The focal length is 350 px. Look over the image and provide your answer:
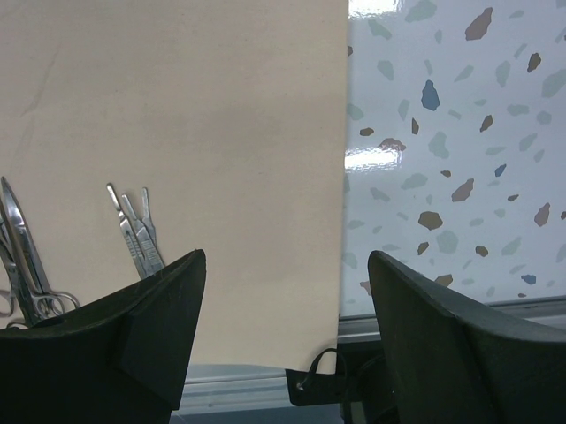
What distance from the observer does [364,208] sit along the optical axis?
0.283 m

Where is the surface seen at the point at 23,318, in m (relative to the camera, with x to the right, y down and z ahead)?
(-0.248, 0.094, 0.320)

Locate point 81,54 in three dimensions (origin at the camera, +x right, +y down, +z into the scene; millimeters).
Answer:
(-142, -112, 235)

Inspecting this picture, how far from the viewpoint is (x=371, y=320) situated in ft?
1.075

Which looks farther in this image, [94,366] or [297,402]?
[297,402]

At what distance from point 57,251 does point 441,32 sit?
34.4 cm

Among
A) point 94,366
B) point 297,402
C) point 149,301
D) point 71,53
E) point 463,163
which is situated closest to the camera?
point 94,366

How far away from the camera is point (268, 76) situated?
0.794ft

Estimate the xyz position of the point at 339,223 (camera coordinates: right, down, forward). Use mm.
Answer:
(40, 5, 286)

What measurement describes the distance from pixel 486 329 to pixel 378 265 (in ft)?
0.232

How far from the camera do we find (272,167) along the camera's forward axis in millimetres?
268

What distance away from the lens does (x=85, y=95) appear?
0.245 meters

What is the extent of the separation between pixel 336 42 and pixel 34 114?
222 millimetres

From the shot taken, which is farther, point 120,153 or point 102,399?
point 120,153

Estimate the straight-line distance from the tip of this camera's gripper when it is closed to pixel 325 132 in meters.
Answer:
0.138

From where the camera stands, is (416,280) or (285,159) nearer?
(416,280)

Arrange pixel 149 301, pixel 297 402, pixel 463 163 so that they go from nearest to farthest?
pixel 149 301 < pixel 463 163 < pixel 297 402

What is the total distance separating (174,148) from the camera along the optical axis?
0.261 m

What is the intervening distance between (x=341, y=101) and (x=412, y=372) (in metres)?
0.197

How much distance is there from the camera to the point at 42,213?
11.02 inches

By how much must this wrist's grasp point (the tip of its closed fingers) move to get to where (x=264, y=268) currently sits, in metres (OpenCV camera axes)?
(-0.020, 0.027, 0.152)

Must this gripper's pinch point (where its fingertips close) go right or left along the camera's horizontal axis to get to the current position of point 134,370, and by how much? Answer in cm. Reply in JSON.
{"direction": "left", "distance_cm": 3.6}

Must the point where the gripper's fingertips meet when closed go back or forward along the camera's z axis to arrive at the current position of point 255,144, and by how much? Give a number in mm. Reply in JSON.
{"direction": "forward", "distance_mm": 111}

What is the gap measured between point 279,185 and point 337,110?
71mm

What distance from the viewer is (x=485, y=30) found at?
0.233m

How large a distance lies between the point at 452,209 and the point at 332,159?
0.110m

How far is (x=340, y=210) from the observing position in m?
0.281
